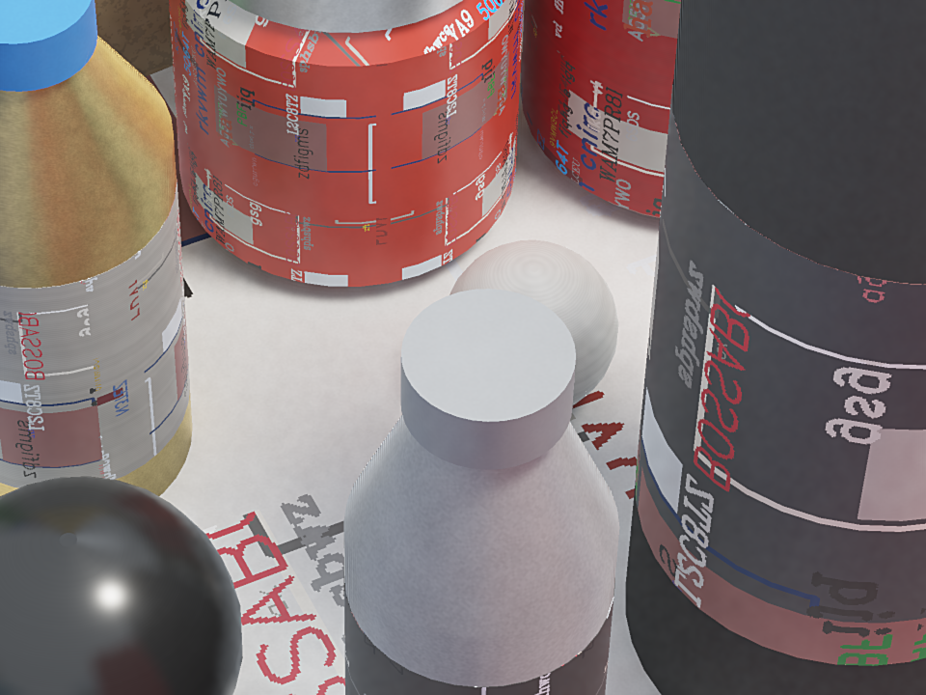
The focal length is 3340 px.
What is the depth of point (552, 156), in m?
0.810
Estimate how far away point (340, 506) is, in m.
0.749
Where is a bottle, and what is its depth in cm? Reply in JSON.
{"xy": [481, 516], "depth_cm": 58.1}
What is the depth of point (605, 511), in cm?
60.2
